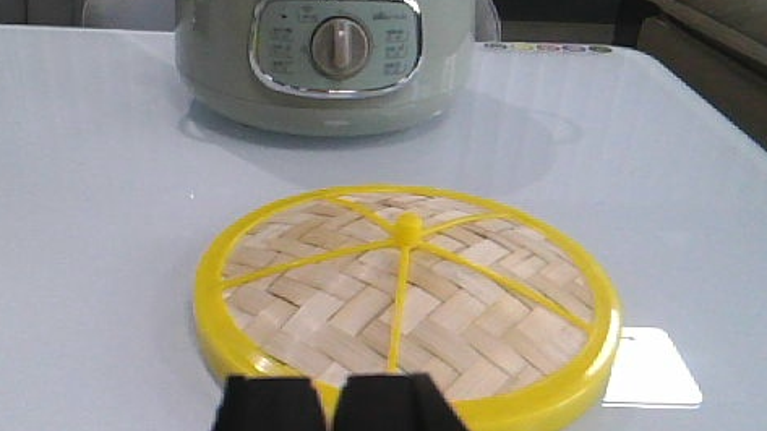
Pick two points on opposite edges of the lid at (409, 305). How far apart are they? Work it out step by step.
Real size ≈ 21.2 cm
Edge pixels: (205, 255), (613, 355)
Apparent size = √((613 - 205)² + (355 - 255)²) = 420 px
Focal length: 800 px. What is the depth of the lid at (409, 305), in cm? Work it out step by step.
Distance = focal length × real size / apparent size = 800 × 21.2 / 420 = 40.4 cm
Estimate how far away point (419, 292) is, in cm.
38.2
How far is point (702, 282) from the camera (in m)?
0.47
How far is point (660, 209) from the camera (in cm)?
54.9
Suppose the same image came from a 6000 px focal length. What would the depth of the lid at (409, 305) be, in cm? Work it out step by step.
Distance = focal length × real size / apparent size = 6000 × 21.2 / 420 = 302.9 cm
